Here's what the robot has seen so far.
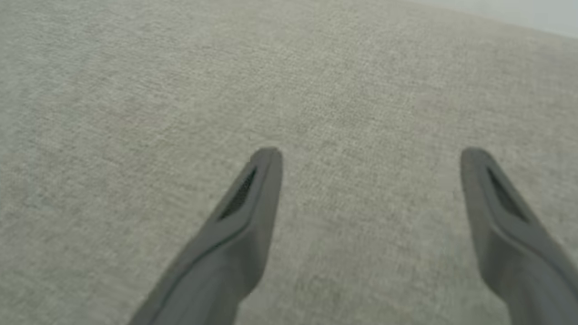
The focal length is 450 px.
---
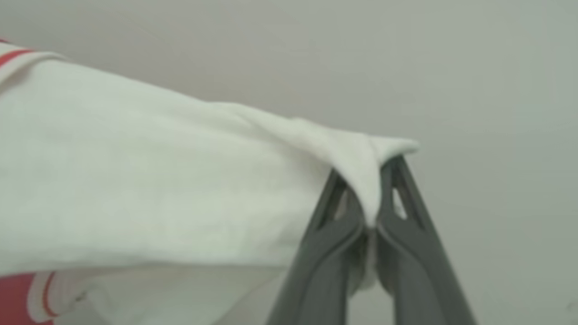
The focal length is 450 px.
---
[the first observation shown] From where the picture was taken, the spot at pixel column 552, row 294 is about 6.3 cm away.
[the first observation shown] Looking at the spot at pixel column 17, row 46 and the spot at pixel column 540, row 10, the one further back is the spot at pixel column 540, row 10.
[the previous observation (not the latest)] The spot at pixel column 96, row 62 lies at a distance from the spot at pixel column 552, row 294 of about 20.0 cm.
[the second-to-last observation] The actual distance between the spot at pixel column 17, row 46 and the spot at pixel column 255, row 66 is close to 11.1 cm.
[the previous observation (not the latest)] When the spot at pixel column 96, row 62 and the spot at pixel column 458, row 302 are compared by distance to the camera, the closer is the spot at pixel column 458, row 302.
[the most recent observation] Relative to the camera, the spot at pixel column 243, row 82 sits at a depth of 44.1 cm.
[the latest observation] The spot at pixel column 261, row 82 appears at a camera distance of 43.7 cm.
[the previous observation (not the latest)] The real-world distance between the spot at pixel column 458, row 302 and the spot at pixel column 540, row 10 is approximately 41.8 cm.
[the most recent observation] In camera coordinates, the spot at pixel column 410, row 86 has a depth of 40.5 cm.
